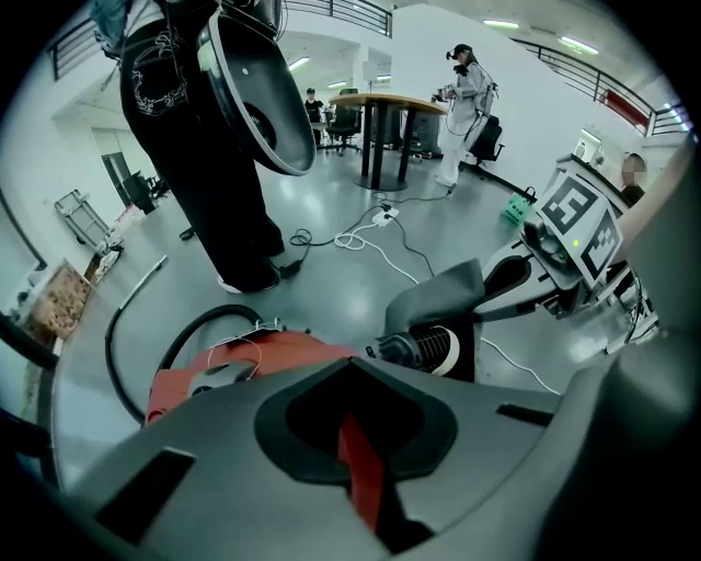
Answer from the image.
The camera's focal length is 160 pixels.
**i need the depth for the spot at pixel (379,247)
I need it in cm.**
About 86 centimetres.

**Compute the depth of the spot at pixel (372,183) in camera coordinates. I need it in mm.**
Estimated at 1350 millimetres.

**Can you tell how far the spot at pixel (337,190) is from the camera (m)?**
1.35 metres.

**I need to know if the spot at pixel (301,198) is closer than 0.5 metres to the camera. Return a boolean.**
False

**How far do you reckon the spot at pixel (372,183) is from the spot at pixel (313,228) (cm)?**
The distance is about 79 centimetres.

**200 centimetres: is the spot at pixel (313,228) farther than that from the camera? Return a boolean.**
False

